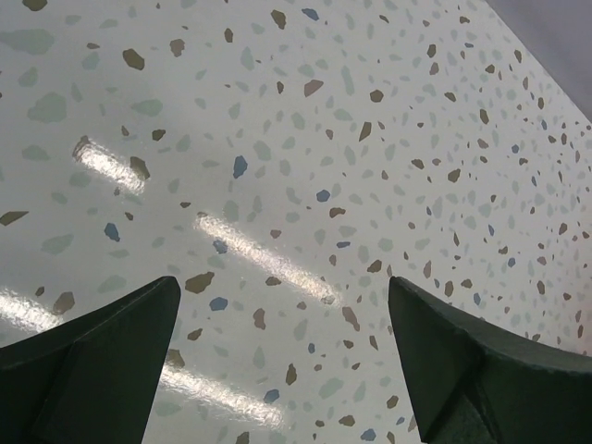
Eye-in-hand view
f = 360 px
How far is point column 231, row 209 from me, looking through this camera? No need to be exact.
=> 32 centimetres
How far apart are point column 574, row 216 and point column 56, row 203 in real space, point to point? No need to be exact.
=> 66 centimetres
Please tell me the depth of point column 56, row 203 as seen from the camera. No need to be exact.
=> 27 centimetres
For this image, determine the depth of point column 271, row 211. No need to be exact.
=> 34 centimetres
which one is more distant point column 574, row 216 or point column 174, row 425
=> point column 574, row 216
